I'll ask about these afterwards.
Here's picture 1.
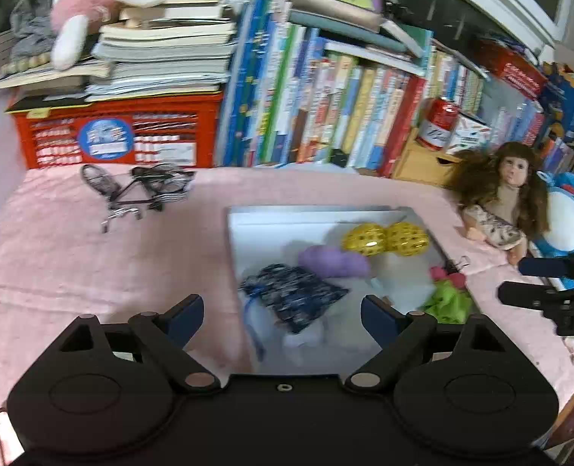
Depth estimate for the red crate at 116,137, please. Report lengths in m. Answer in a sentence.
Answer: The estimated depth of the red crate at 116,137 from the camera is 0.373 m.
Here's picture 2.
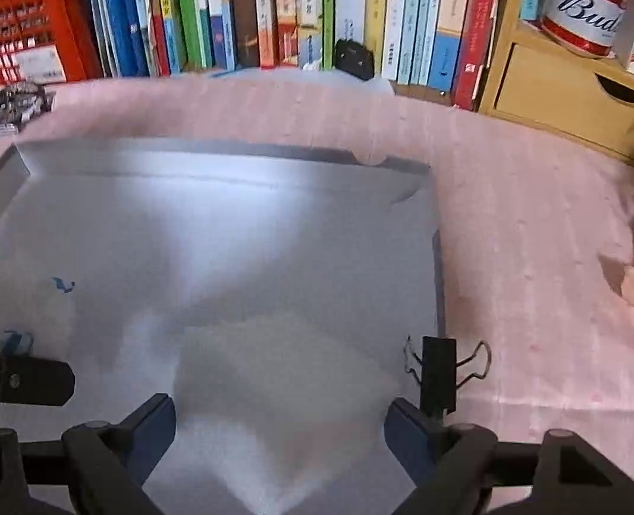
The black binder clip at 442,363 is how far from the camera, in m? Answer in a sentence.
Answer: The black binder clip at 442,363 has a depth from the camera of 0.175 m.
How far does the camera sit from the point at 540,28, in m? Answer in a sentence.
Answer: The point at 540,28 is at a depth of 0.300 m.
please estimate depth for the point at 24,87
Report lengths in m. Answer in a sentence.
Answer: The depth of the point at 24,87 is 0.353 m.
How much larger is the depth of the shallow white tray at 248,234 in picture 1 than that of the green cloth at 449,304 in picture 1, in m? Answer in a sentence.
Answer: Subtracting the depth of the green cloth at 449,304 in picture 1 from that of the shallow white tray at 248,234 in picture 1 gives 0.085 m.
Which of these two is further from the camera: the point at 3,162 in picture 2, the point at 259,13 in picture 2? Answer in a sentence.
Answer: Of the two, the point at 3,162 in picture 2 and the point at 259,13 in picture 2, the farther is the point at 259,13 in picture 2.
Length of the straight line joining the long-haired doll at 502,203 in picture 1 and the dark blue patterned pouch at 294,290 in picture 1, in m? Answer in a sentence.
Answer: The dark blue patterned pouch at 294,290 in picture 1 lies at a distance from the long-haired doll at 502,203 in picture 1 of about 0.504 m.
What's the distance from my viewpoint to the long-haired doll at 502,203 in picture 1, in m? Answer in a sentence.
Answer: The long-haired doll at 502,203 in picture 1 sits 0.461 m from the camera.
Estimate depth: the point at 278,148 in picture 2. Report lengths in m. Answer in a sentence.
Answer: Looking through the camera, the point at 278,148 in picture 2 is about 0.268 m away.
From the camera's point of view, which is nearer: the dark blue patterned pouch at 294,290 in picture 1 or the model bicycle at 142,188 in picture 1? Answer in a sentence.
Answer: Comparing how far the dark blue patterned pouch at 294,290 in picture 1 and the model bicycle at 142,188 in picture 1 are from the camera, the nearer is the dark blue patterned pouch.
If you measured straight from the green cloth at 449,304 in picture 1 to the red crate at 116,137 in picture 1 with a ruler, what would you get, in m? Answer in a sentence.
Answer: The distance of the green cloth at 449,304 in picture 1 from the red crate at 116,137 in picture 1 is about 0.522 m.
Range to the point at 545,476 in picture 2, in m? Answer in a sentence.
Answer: The range from the camera to the point at 545,476 in picture 2 is 0.066 m.
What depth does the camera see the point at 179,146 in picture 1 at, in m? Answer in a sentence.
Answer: The camera sees the point at 179,146 in picture 1 at a depth of 0.410 m.
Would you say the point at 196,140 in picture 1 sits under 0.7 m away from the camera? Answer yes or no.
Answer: yes
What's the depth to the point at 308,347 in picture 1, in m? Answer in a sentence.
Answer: The z-distance from the camera to the point at 308,347 in picture 1 is 0.256 m.
